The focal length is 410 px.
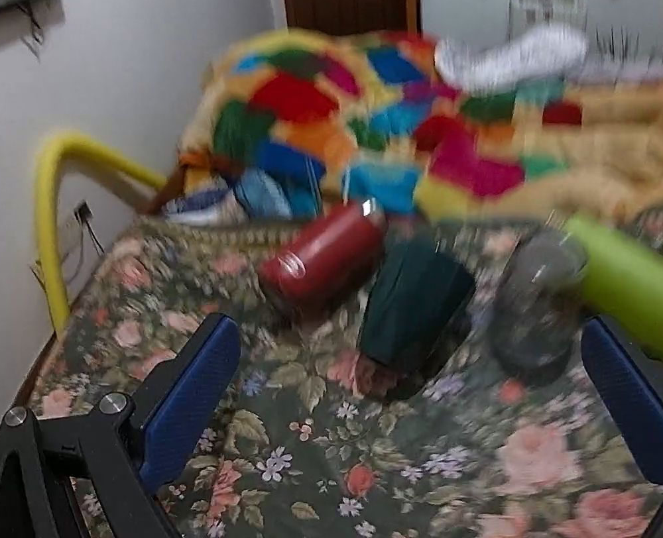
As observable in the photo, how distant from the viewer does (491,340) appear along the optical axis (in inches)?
11.76

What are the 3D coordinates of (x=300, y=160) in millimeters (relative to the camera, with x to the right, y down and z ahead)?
(-53, -171, 634)

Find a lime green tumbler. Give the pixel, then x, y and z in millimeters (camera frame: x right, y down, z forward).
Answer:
[648, 292], at (226, 27, 230)

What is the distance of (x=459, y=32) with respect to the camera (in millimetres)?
1761

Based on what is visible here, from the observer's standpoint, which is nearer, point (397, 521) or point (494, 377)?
point (397, 521)

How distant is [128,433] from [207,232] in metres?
0.587

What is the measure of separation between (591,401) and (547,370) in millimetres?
43

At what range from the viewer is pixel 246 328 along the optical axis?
35.9cm

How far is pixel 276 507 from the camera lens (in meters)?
0.243

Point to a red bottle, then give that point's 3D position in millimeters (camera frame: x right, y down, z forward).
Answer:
[320, 256], at (-9, -10, 335)

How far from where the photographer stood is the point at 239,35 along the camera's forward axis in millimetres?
2047

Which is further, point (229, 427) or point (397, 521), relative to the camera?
point (229, 427)

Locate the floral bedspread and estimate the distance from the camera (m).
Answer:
[396, 478], 0.244 m

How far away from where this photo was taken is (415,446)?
0.842 feet

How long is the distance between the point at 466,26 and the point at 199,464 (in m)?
2.150

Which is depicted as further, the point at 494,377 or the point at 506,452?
the point at 494,377

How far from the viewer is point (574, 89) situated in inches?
25.76

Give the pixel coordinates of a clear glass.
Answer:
(536, 305)

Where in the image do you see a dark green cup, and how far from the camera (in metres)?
(413, 305), 0.272 metres

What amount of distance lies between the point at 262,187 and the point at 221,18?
5.748 ft

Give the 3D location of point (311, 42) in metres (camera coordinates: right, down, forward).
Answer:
(-0.066, -0.532, 0.867)

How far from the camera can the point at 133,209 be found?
1.430m
